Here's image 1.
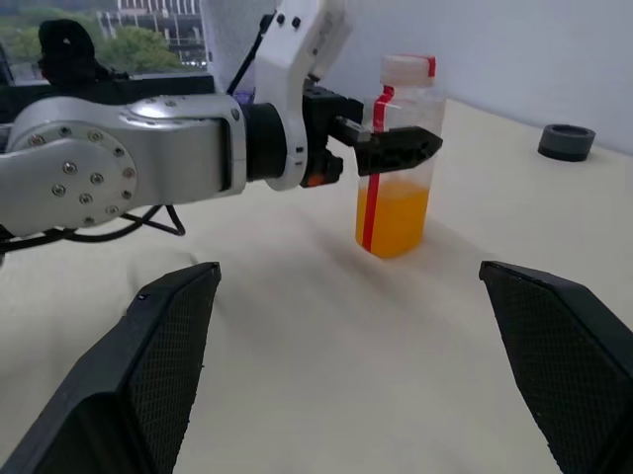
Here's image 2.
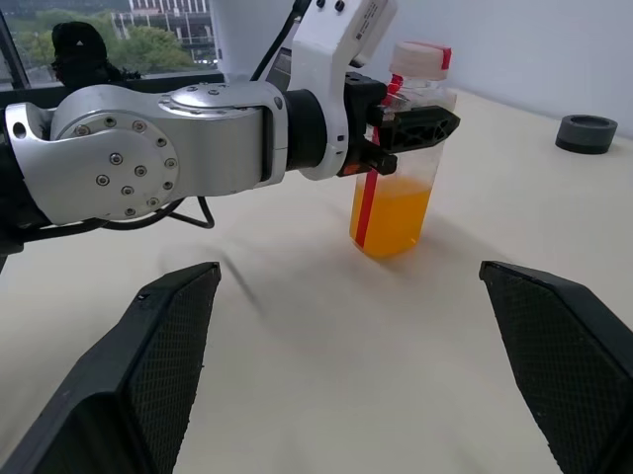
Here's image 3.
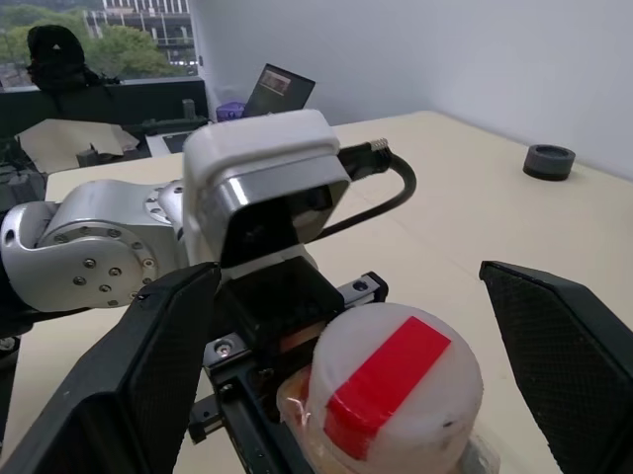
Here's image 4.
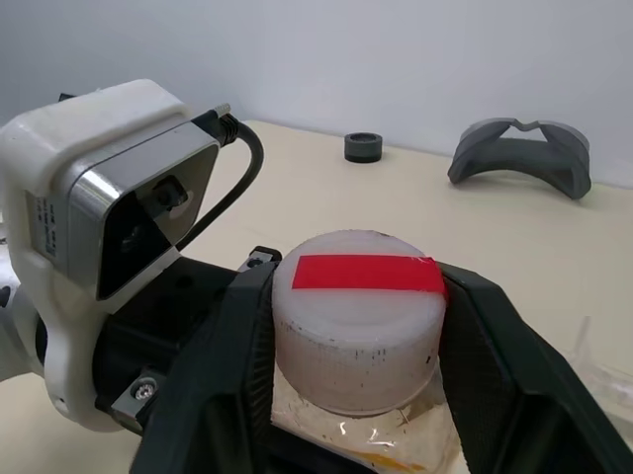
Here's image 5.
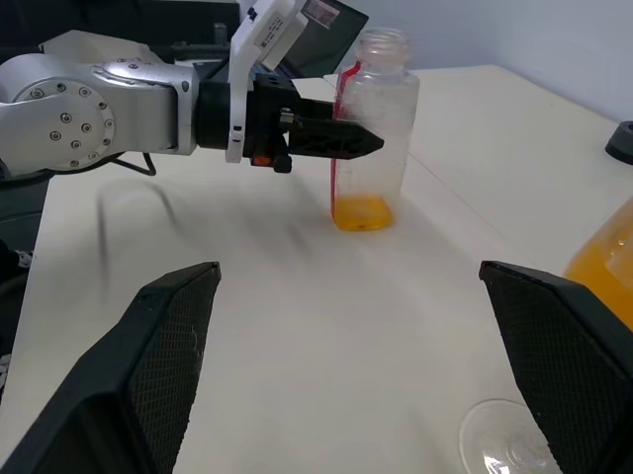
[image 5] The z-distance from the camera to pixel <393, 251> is 32.6 centimeters.
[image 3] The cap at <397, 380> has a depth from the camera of 8.1 centimeters.
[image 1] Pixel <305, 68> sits 22.9 centimeters from the camera.
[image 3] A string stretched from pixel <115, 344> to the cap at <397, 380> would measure 5.5 centimeters.
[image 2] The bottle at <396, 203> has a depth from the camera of 30.0 centimeters.
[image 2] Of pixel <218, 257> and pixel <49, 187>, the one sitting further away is pixel <218, 257>.
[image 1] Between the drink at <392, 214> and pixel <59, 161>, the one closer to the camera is pixel <59, 161>.
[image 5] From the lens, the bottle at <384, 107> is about 27.6 centimeters away.
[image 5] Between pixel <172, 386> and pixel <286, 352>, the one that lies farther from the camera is pixel <286, 352>.
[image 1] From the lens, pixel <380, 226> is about 32.5 centimeters away.
